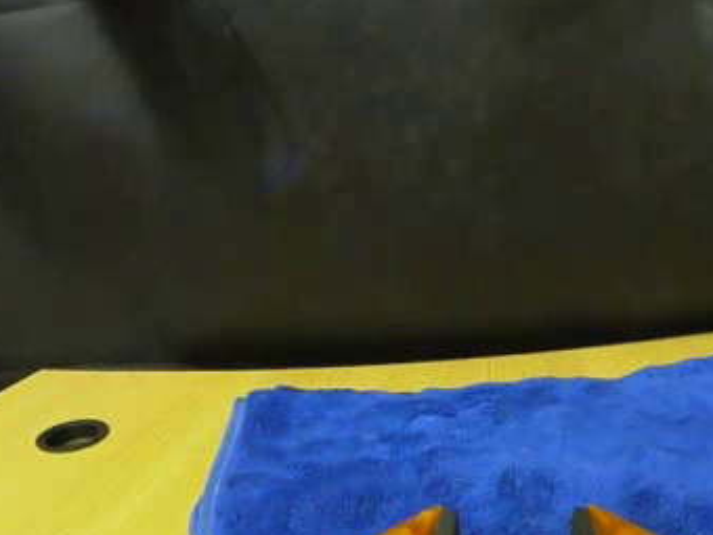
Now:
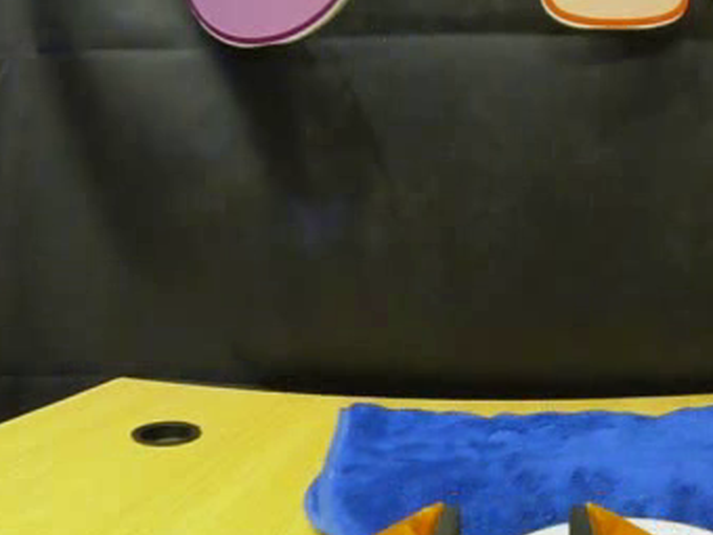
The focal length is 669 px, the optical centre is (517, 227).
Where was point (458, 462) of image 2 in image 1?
[363, 465]
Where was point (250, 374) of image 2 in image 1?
[170, 354]
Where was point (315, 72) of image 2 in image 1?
[191, 6]
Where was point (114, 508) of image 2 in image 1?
out of view
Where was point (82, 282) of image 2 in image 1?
out of view
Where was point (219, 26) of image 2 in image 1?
out of view
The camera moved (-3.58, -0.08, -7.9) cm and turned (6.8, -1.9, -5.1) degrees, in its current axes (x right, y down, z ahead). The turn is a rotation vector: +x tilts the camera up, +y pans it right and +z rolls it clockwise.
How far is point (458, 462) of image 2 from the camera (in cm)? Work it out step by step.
In image 1: (363, 465)
Lens distortion: too large to triangulate
Depth by eye: about 32.3 cm
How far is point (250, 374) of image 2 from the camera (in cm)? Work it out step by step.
In image 1: (170, 354)
Lens distortion: too large to triangulate
Depth by eye: about 54.4 cm
